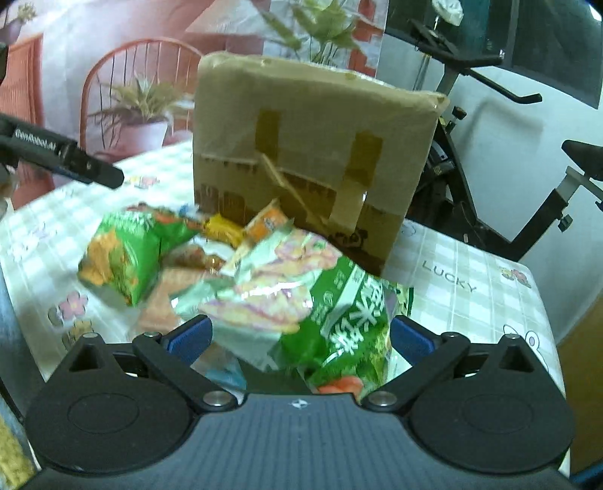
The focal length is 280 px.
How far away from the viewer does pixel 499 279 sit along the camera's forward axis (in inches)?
15.08

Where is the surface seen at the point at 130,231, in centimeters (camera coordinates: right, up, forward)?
(-16.4, 1.6, 23.8)

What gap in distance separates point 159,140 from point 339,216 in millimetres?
670

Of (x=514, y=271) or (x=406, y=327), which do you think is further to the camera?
(x=514, y=271)

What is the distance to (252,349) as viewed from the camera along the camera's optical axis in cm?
16.2

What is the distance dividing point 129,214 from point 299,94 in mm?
215

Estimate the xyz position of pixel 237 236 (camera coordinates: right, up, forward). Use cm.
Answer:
(-8.0, 1.4, 35.7)

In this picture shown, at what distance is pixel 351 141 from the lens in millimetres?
264

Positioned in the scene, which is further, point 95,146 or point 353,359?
point 95,146

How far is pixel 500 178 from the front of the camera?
922 millimetres

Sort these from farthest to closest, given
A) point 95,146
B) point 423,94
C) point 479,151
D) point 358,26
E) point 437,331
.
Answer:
point 479,151
point 358,26
point 95,146
point 437,331
point 423,94

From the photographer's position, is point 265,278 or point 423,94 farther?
point 423,94

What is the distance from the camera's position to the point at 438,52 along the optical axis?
1.969 feet

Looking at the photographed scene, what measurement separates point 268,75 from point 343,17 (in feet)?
2.196

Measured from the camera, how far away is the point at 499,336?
27.7 centimetres

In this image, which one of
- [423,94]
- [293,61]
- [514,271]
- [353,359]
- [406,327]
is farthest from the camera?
[514,271]

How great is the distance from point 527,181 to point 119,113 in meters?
1.406

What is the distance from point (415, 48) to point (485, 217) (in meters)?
0.922

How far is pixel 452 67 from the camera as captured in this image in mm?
743

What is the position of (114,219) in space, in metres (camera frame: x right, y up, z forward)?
(-0.196, 0.030, 0.251)

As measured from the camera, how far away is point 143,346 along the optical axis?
0.076 metres

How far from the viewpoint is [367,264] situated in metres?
0.329

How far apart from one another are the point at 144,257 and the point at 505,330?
43.2cm
